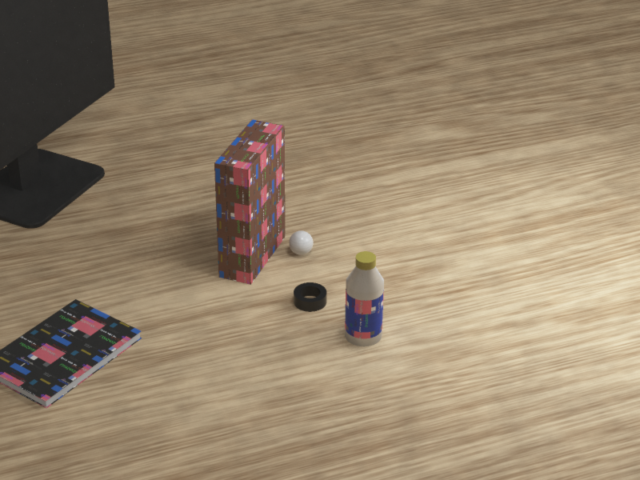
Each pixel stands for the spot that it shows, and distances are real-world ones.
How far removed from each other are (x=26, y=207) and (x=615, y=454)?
108.5 centimetres

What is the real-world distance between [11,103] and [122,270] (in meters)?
0.346

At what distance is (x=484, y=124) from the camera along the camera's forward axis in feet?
8.620

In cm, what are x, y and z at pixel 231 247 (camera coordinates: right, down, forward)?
(-13.9, 1.2, 215.5)

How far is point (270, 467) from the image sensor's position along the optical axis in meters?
1.834

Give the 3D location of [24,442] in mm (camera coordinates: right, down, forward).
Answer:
(-404, 276, 1871)

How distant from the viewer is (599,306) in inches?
84.31

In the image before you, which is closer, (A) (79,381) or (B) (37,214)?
(A) (79,381)

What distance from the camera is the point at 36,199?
93.27 inches

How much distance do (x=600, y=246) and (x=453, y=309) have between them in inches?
12.45

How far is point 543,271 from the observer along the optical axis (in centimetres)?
222.0

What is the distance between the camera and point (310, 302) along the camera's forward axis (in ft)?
6.933

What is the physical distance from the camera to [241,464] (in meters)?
1.838

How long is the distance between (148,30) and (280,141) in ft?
2.952

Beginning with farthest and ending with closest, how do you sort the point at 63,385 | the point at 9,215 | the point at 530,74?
the point at 530,74 → the point at 9,215 → the point at 63,385

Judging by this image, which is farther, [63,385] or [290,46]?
[290,46]

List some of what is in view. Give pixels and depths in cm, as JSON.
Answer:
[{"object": "ball", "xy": [301, 242], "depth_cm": 222.7}, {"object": "bottle", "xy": [364, 302], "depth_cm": 200.6}]

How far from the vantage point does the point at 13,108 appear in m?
2.289
